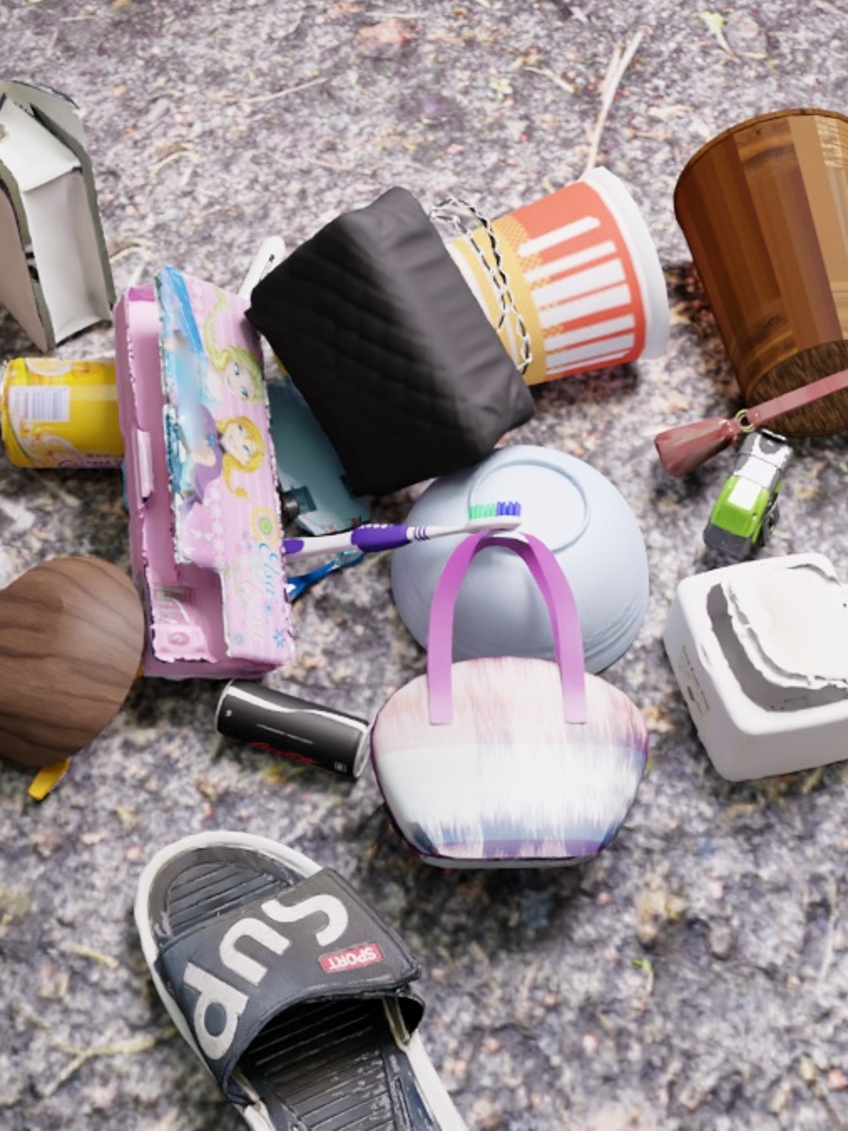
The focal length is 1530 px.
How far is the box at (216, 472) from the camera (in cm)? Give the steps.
Opposite edges: (174, 269), (219, 678)
Real size: about 22.8 cm
Size in the image = sqrt((219 - 174)^2 + (678 - 269)^2) = 411 px
Depth = focal length * real size / size in the image = 1530 * 22.8 / 411 = 84.9 cm
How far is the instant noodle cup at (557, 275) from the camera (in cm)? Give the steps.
Opposite edges: (531, 201), (610, 367)
Real size: about 11.4 cm
Size in the image = sqrt((610 - 531)^2 + (367 - 201)^2) = 184 px
Depth = focal length * real size / size in the image = 1530 * 11.4 / 184 = 94.8 cm
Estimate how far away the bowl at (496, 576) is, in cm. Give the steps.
Opposite edges: (391, 561), (648, 561)
Real size: about 14.5 cm
Size in the image = 648 - 391 = 257 px
Depth = focal length * real size / size in the image = 1530 * 14.5 / 257 = 86.3 cm
